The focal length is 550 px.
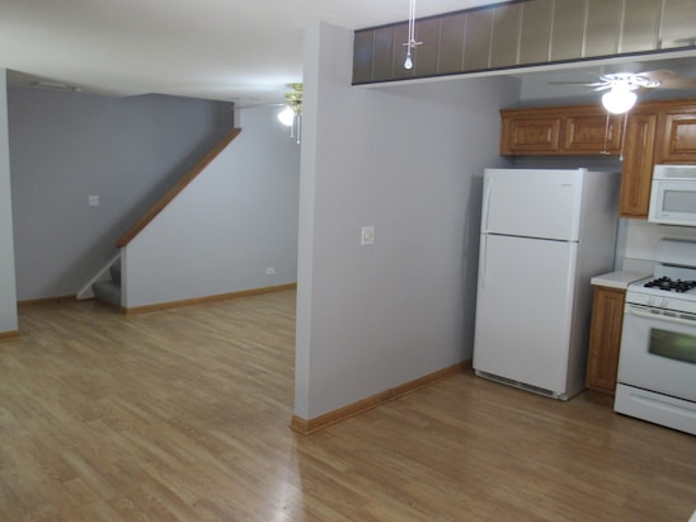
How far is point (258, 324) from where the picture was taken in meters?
5.88

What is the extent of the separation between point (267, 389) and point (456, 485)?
1709 mm

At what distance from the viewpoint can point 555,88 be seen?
15.7 ft

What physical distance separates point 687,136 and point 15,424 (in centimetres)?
483

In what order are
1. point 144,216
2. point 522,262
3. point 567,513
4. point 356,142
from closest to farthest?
point 567,513
point 356,142
point 522,262
point 144,216

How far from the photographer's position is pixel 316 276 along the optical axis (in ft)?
11.0

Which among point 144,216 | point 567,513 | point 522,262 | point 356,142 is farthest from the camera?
point 144,216

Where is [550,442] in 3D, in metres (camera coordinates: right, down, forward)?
(1.27, 1.14, 3.53)

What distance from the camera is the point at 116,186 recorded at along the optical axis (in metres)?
6.87

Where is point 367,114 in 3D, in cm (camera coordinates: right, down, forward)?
(12, -94, 352)

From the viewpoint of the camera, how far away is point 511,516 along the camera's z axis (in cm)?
273

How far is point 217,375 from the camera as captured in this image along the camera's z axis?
443 cm

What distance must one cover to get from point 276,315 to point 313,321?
2963 millimetres

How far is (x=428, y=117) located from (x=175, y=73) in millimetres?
2287

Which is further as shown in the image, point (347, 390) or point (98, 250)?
point (98, 250)

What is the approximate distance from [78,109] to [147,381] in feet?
12.6

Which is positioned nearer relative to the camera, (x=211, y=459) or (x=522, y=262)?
(x=211, y=459)

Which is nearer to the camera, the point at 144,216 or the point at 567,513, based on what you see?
the point at 567,513

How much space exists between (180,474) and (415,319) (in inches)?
79.2

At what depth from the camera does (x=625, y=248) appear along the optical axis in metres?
4.55

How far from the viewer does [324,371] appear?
3502 millimetres

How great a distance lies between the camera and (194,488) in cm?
283

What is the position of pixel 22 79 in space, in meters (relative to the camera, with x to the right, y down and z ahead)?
(-3.15, -1.76, 5.18)
